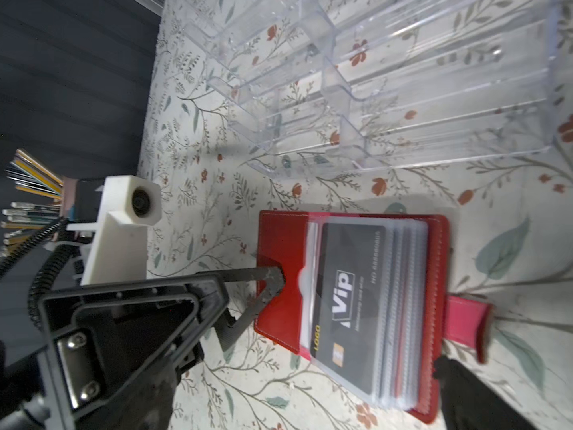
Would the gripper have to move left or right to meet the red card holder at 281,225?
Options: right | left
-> left
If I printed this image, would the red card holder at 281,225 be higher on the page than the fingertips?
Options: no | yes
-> yes
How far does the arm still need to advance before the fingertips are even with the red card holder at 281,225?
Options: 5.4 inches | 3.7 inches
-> 5.4 inches
